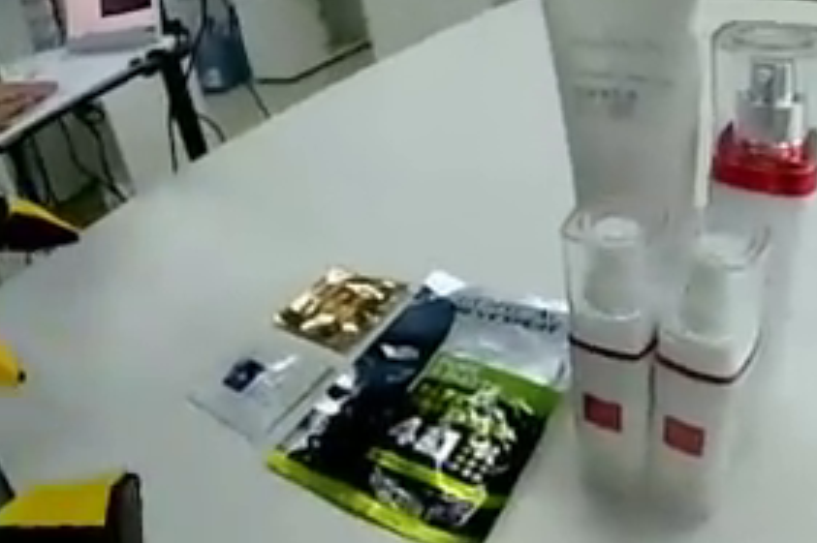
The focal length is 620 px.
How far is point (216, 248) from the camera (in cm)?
46.4
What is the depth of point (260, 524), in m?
0.231
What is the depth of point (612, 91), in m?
0.210
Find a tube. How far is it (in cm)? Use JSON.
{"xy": [623, 105], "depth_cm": 21.0}
